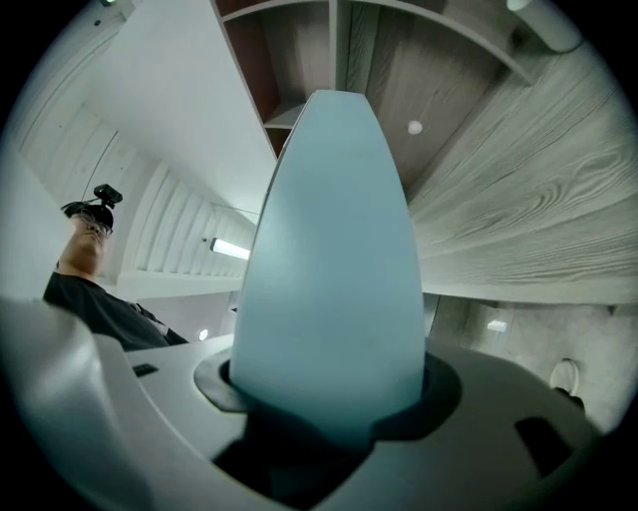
Question: What's the depth to point x=311, y=278? Give it in cm.
Answer: 6.3

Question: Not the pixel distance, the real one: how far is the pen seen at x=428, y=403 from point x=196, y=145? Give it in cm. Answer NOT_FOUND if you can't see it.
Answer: NOT_FOUND

Question: Could you estimate how far point x=437, y=182 is from the camera? Give it in cm.
Answer: 37.5

Question: distance from camera to the tube light? Give it in cm. Answer NOT_FOUND if you can't see it.
Answer: 211.8

